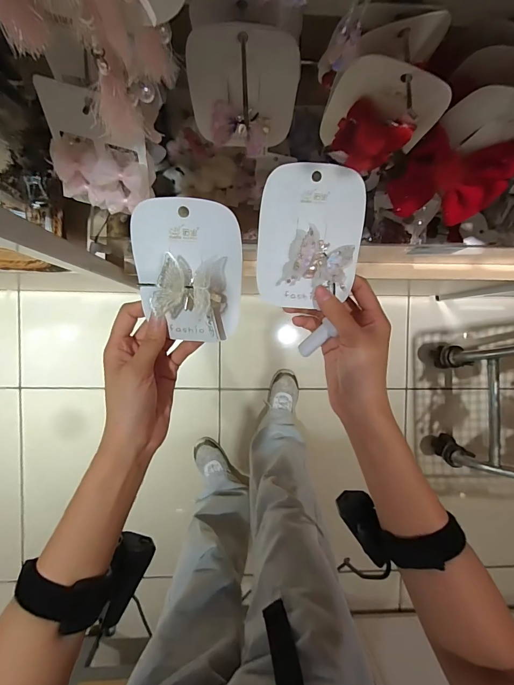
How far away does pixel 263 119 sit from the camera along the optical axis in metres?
0.31

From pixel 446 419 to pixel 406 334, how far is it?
326 millimetres

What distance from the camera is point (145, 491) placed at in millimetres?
1082

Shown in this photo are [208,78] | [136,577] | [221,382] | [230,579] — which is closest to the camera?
[208,78]

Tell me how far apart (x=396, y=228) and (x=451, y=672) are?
0.61 m

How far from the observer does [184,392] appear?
1107 millimetres

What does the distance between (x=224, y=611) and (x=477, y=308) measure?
3.742ft

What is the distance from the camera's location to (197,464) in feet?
3.58

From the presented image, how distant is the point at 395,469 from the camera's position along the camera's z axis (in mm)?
284

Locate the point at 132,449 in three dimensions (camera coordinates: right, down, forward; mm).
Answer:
(-99, 85, 278)

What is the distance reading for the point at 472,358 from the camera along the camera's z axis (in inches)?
39.13

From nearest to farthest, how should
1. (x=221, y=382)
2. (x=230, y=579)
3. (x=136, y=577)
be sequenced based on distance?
(x=136, y=577)
(x=230, y=579)
(x=221, y=382)

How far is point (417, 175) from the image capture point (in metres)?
0.33

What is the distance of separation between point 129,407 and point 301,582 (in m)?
0.46

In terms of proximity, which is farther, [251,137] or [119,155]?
[251,137]

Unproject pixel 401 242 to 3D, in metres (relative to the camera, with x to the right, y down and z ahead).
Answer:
(0.267, -0.186, 0.649)

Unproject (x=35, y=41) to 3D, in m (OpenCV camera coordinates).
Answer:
(-0.092, -0.125, 0.145)

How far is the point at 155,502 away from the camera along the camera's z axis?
1.08 m

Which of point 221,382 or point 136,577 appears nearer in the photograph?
point 136,577

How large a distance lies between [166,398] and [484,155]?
14.11 inches

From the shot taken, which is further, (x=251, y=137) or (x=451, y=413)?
(x=451, y=413)

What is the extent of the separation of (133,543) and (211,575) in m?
0.45

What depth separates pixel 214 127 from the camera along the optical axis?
302 mm
